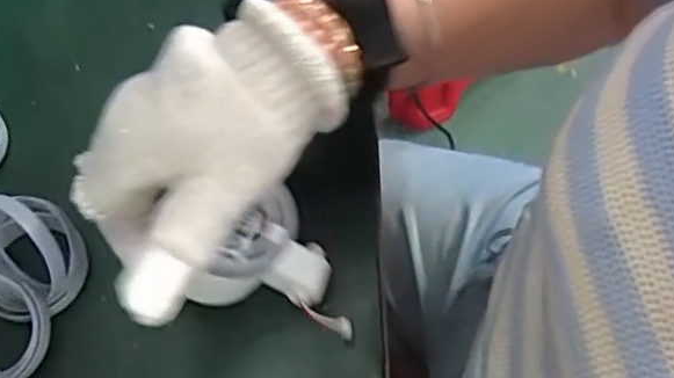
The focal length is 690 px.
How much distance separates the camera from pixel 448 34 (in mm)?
343

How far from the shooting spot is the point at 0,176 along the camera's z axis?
39.1cm

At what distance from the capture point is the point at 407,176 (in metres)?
0.553

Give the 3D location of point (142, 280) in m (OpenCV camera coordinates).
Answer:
(-0.078, 0.036, 0.268)

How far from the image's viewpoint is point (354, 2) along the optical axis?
30.0cm

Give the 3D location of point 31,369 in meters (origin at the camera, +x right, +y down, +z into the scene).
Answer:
(-0.152, 0.090, 0.327)

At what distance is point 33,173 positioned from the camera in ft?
1.309

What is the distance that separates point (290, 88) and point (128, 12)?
209mm

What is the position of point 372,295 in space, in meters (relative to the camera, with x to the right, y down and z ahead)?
(0.017, 0.054, 0.344)

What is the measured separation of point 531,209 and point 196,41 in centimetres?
19.8

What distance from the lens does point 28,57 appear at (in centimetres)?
42.3

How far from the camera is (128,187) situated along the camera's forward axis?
289 mm

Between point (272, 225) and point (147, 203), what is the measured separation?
57mm

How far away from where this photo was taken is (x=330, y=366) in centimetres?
33.0

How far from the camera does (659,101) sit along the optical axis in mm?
226
